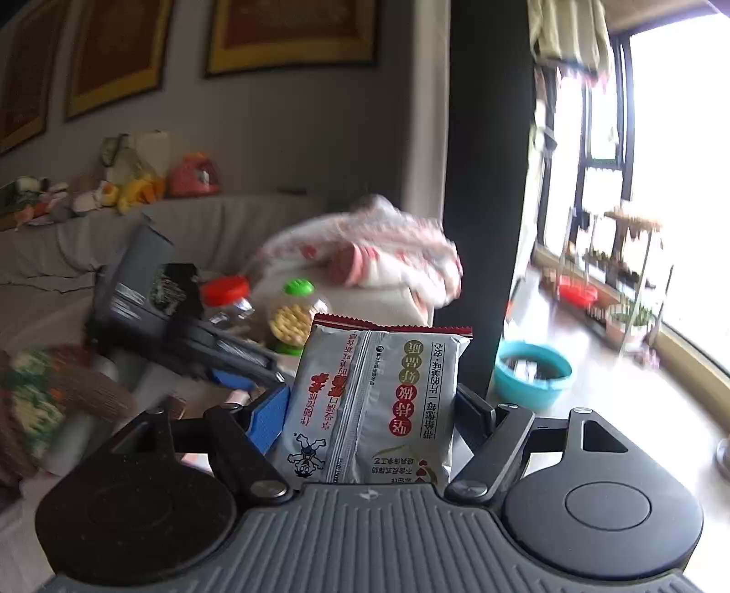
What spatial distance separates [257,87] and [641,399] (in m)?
2.239

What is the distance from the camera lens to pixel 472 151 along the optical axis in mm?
890

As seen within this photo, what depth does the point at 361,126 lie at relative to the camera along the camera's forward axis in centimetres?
113.2

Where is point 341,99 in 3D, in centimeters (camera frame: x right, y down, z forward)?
(-10.4, -77.1, 110.0)

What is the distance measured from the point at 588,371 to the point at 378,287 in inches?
62.50

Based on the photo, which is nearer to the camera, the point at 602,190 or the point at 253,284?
the point at 253,284

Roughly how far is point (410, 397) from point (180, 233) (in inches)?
46.94

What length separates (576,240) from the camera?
2.369 meters

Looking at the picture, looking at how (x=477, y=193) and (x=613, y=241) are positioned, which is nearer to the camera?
(x=477, y=193)

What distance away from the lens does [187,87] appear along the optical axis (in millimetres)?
1049

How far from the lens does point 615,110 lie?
1746 millimetres

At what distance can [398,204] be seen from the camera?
32.61 inches

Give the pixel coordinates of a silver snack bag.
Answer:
[374, 401]

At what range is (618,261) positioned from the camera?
1.726 metres

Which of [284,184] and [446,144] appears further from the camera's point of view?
[284,184]

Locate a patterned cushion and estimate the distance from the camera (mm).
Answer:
(365, 255), 473 mm

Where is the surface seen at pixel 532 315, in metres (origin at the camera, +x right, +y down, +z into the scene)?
(1.130, 0.066, 2.175)

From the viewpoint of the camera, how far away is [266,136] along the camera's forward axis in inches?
44.99

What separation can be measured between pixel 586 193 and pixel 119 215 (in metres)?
3.367

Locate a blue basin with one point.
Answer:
(532,373)
